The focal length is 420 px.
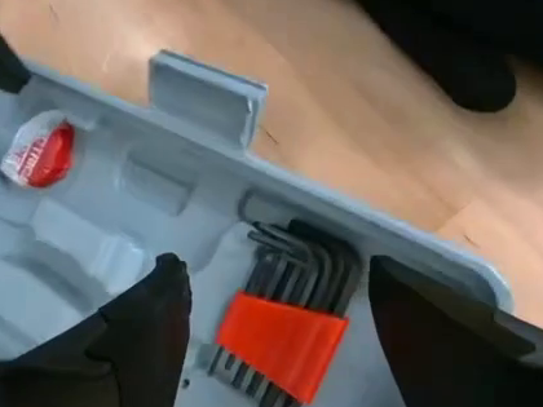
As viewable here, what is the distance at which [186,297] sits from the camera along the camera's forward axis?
0.306ft

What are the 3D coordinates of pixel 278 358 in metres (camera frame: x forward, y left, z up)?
(0.132, -0.002, -0.049)

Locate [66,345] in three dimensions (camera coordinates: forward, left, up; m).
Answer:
(0.059, 0.030, -0.021)

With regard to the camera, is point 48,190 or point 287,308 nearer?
point 287,308

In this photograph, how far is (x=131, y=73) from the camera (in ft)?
0.578

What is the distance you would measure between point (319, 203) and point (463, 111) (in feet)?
0.190

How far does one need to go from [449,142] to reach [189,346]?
0.113 m

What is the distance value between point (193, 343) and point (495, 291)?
9.7cm

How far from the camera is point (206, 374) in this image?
14.5cm

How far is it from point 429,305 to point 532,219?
7.7 centimetres

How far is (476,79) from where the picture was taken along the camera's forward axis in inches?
4.94

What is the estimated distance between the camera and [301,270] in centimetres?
13.6

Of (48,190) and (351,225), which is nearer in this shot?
(351,225)

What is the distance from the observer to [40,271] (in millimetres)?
163

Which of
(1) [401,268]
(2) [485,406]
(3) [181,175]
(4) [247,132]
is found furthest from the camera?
(3) [181,175]

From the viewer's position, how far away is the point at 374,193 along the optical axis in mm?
146

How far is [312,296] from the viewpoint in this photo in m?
0.134

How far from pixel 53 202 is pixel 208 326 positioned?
0.084 meters

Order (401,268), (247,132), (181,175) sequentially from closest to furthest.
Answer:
(401,268) < (247,132) < (181,175)

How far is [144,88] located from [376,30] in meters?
0.095

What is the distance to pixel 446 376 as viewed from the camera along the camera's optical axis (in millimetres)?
73

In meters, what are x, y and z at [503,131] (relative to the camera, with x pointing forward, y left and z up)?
(0.139, -0.074, 0.023)

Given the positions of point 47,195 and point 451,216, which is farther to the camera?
point 47,195
